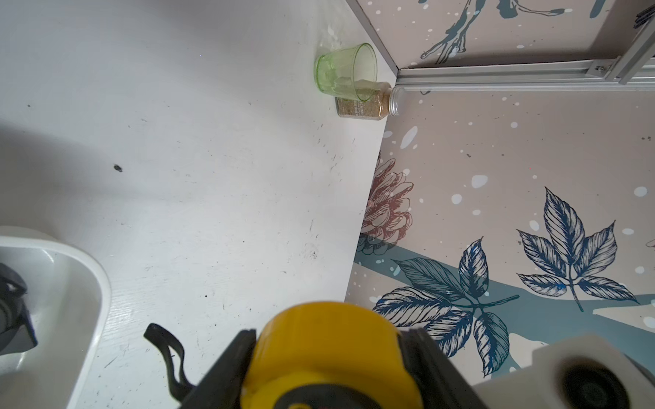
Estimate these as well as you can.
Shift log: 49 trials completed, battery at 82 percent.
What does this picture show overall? A white tabletop with a green cup, a small jar and a white container on it, next to a leaf-patterned surface, with a yellow and black object close to the camera.
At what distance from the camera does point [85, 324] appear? Roughly 18.9 cm.
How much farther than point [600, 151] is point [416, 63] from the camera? 18.8 cm.
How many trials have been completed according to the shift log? 49 trials
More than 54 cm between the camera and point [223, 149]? no
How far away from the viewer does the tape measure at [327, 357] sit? It's about 6.9 cm away.
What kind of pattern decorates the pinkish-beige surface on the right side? Leaves, a flower and white spots
